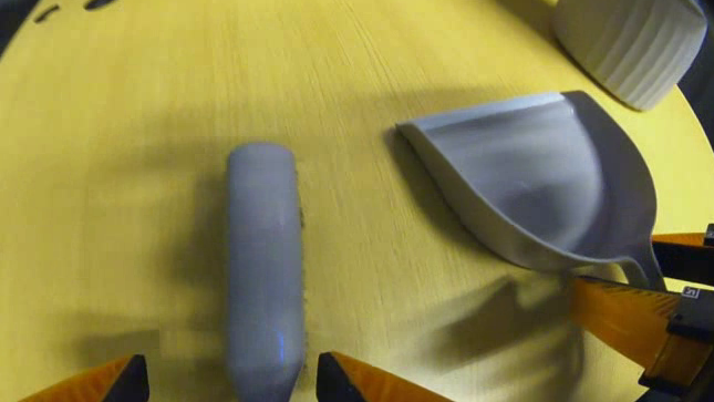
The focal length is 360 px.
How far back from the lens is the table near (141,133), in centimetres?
21.6 cm
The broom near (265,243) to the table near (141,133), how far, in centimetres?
15.5 cm
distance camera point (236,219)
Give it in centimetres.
15.0 cm
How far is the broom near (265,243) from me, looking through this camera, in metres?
0.145 m
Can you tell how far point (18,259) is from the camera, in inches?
6.2 in
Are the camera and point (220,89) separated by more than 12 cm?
Yes
